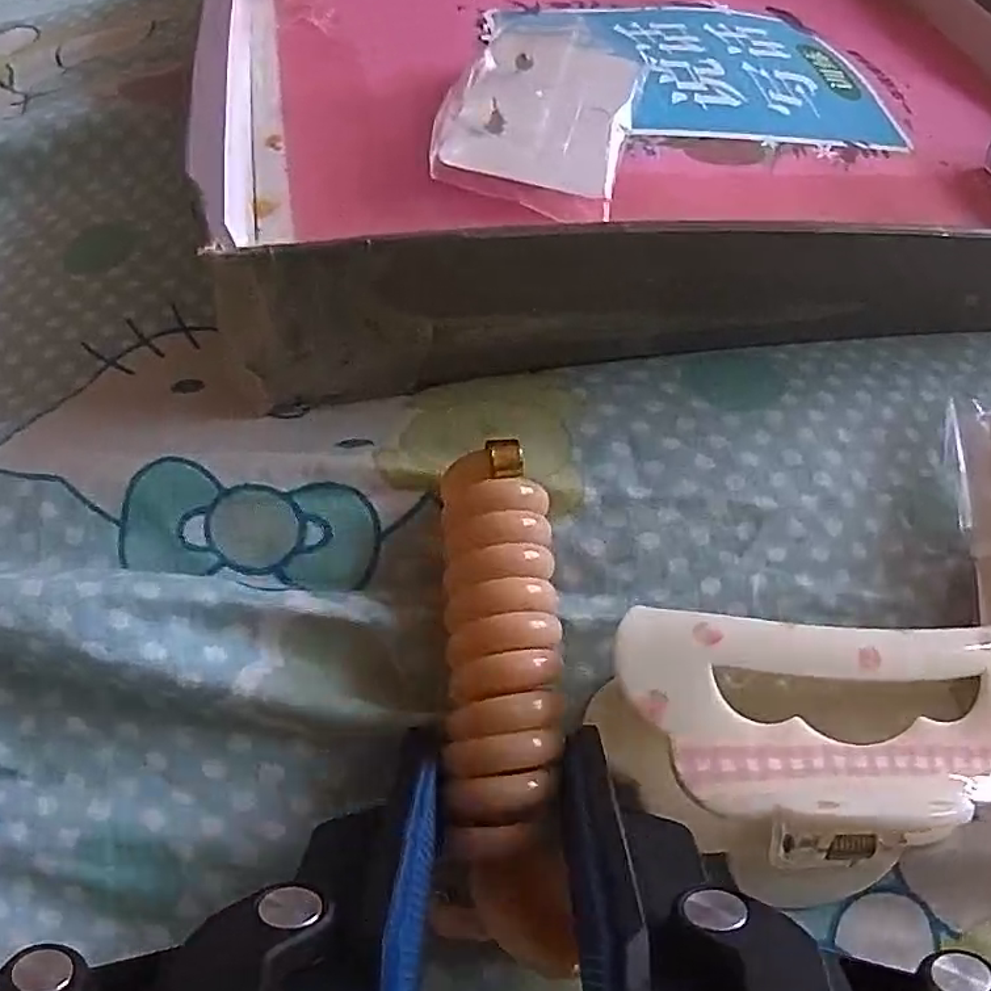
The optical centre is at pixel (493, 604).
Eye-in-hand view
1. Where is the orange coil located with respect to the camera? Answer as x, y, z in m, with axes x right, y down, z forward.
0.001, 0.025, 0.108
